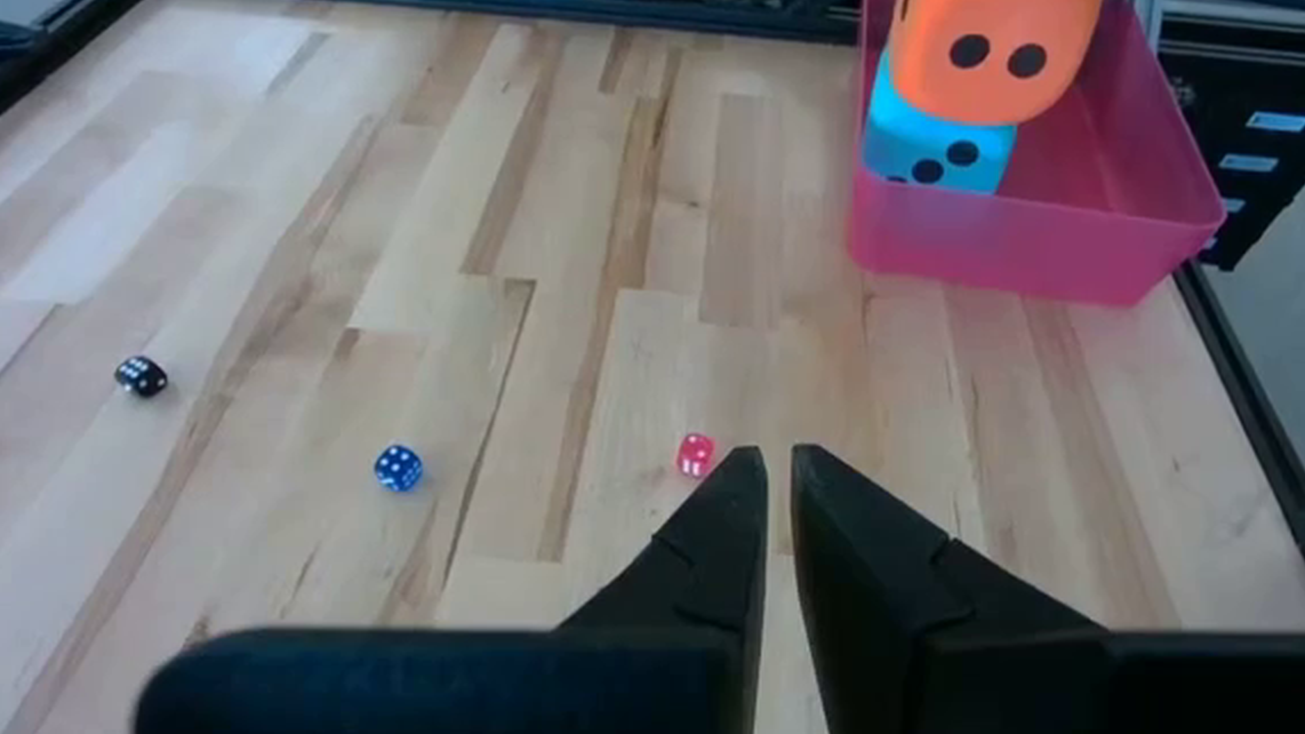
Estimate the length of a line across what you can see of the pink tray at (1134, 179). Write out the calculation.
True size: about 17.9 cm
Opposite edges: (921, 275), (1177, 115)
Size in pixels = sqrt((1177 - 921)^2 + (275 - 115)^2) = 302 px
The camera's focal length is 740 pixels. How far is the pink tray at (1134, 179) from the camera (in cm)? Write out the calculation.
Distance from the camera = focal length * true size / size in pixels = 740 * 17.9 / 302 = 43.9 cm
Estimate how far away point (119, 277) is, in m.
0.381
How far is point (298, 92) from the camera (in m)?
0.494
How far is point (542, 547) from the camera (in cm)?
30.3
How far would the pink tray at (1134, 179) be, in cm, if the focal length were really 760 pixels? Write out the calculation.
Distance from the camera = focal length * true size / size in pixels = 760 * 17.9 / 302 = 45.0 cm
